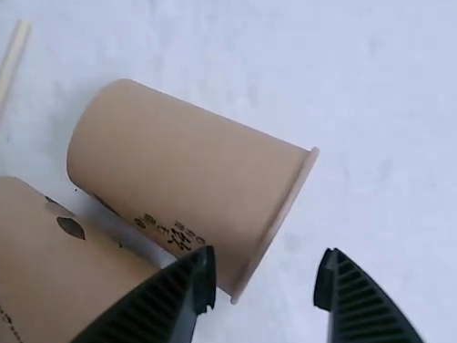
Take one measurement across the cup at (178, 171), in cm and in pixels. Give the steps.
True size ≈ 8.6 cm
Endpoints: (81, 117), (278, 227)
Size in pixels = sqrt((278 - 81)^2 + (227 - 117)^2) = 226 px
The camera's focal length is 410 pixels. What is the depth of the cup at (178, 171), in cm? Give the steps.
Distance from the camera = focal length * true size / size in pixels = 410 * 8.6 / 226 = 15.6 cm
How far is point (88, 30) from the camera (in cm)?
20.6
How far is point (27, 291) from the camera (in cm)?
14.9
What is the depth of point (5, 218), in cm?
16.1
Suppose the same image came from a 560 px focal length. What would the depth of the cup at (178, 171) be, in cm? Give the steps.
Distance from the camera = focal length * true size / size in pixels = 560 * 8.6 / 226 = 21.3 cm
